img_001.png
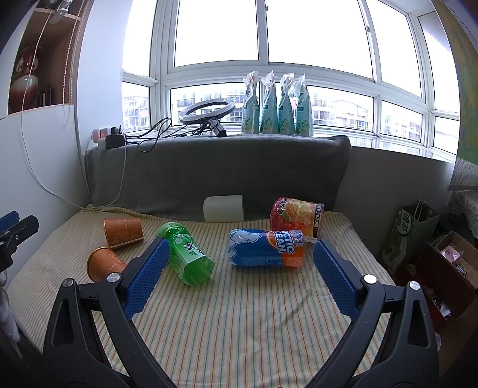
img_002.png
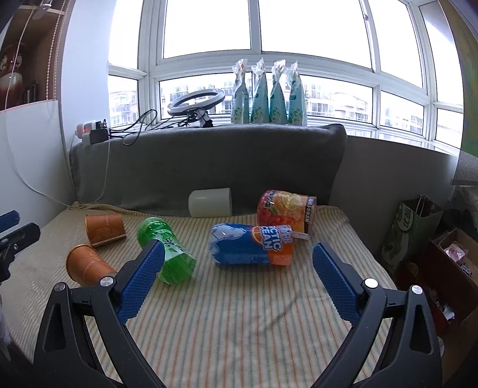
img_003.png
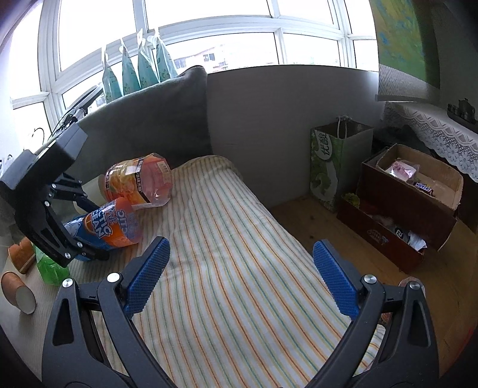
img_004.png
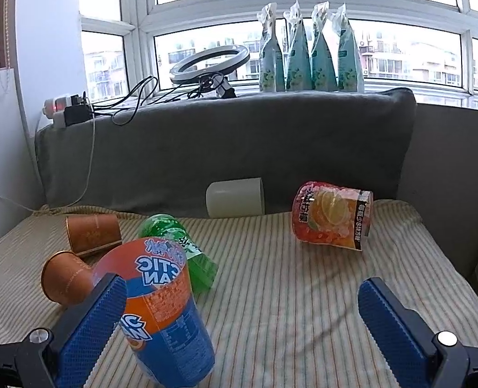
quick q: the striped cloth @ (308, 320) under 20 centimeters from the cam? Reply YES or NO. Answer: NO
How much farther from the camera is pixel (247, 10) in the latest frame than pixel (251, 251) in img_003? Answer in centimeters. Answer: 85.5
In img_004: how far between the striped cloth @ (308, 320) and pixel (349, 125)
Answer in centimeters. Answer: 33.4
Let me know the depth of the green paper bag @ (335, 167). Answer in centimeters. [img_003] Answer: 44.6
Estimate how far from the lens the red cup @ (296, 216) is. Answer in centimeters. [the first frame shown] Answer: 31.9
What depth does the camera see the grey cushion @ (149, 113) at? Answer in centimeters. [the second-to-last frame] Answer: 32.6
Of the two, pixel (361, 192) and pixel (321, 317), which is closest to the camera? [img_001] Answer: pixel (321, 317)
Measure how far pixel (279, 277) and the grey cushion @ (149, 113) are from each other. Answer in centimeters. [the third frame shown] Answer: 36.9
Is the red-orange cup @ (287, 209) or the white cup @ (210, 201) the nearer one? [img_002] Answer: red-orange cup
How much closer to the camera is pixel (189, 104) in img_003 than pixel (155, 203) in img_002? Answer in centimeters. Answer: 12.8
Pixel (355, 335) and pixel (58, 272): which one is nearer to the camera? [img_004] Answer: pixel (355, 335)
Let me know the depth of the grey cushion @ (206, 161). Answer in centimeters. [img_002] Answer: 43.5
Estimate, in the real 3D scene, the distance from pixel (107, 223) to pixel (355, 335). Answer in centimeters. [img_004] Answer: 36.9
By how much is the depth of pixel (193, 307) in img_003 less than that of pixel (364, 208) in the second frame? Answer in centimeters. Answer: 34.3
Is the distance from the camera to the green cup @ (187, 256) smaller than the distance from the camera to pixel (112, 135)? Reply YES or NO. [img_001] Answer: YES
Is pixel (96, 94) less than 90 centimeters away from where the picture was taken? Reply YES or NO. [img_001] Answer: YES
